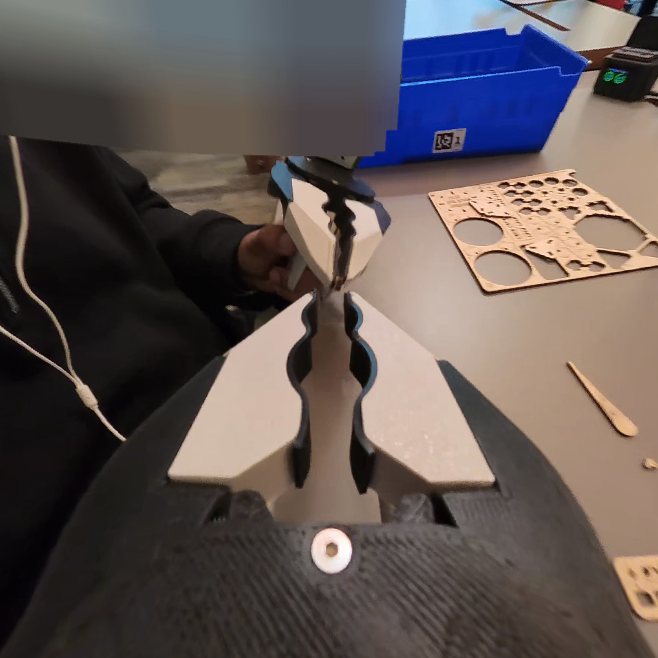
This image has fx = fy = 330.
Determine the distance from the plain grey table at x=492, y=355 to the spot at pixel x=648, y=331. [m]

About 0.126 metres.

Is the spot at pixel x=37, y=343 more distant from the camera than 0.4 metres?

No.

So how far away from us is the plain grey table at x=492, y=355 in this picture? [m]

About 0.264 metres.

